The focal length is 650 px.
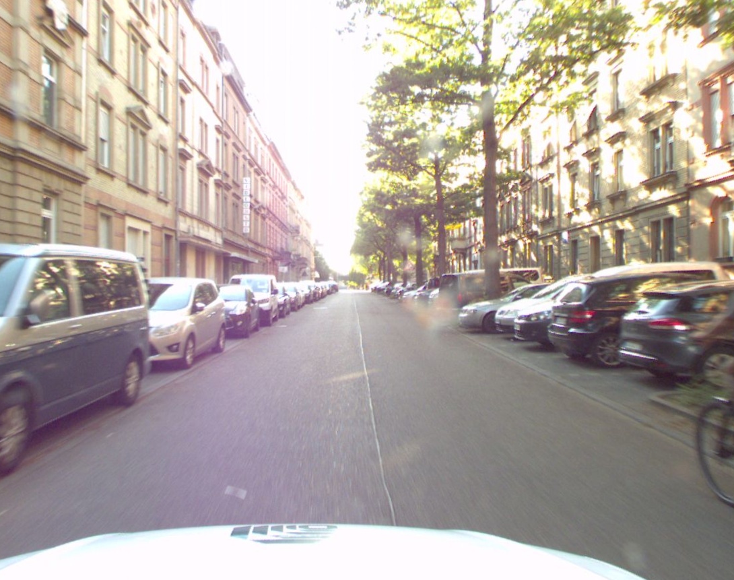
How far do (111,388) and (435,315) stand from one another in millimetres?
22588

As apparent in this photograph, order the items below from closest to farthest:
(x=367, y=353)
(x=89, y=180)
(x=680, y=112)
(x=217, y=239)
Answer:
(x=367, y=353), (x=89, y=180), (x=680, y=112), (x=217, y=239)

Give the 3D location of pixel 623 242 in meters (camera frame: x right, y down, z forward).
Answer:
(11.01, -2.10, 30.84)

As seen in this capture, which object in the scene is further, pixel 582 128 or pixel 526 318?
pixel 582 128

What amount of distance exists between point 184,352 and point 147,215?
1598 centimetres

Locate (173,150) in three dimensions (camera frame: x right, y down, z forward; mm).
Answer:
(-9124, -6387, 29231)

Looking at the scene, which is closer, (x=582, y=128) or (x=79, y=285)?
(x=79, y=285)

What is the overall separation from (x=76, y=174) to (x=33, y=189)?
2393mm

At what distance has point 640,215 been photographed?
28.4 m

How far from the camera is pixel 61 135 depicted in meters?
16.9

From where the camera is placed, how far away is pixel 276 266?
7064 centimetres

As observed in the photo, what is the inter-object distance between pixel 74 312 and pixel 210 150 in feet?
107

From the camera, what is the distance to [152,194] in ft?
85.8

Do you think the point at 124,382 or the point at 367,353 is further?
the point at 367,353

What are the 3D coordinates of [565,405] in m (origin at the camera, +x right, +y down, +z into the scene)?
(2.40, 1.41, 8.63)

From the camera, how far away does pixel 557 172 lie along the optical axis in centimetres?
3875

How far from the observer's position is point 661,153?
26.9 metres

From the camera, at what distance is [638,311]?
10138 mm

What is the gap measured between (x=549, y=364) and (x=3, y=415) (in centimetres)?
971

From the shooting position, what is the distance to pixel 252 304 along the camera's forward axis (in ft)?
61.5

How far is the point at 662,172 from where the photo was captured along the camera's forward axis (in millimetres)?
26591

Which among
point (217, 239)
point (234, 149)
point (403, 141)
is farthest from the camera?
point (234, 149)

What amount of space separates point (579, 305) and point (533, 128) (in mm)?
15861
